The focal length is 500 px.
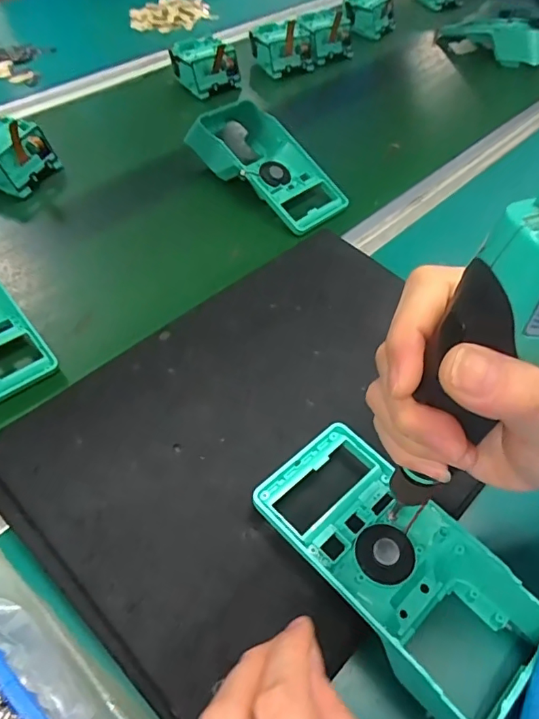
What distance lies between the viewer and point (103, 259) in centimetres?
49.3

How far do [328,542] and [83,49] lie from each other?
43.25 inches

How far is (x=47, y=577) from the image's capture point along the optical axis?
0.952 feet

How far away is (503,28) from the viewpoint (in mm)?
791

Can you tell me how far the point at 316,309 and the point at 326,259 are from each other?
0.173 feet

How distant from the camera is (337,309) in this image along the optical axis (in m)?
0.425

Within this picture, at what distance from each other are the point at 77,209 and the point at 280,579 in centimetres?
43.7

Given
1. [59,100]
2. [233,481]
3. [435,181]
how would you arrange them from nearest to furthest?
[233,481] → [435,181] → [59,100]

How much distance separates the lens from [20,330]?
410mm

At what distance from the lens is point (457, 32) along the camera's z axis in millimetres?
874

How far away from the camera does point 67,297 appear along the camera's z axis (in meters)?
0.470

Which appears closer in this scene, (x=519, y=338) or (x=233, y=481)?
(x=519, y=338)

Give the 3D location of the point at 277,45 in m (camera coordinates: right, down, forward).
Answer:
(0.012, -0.432, 0.739)

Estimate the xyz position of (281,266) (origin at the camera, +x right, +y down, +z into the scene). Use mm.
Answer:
(11, -78, 439)

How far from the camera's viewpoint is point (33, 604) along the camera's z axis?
28.4cm

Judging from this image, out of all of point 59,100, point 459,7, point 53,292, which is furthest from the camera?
point 459,7

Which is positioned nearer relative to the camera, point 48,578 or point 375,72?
point 48,578

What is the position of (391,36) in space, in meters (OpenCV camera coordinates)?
(0.200, -0.523, 0.868)

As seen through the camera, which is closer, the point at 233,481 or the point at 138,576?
the point at 138,576

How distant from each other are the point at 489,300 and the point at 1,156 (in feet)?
1.778

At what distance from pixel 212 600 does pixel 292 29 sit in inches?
29.94

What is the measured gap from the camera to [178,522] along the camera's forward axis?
11.76 inches

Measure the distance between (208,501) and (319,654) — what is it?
122mm
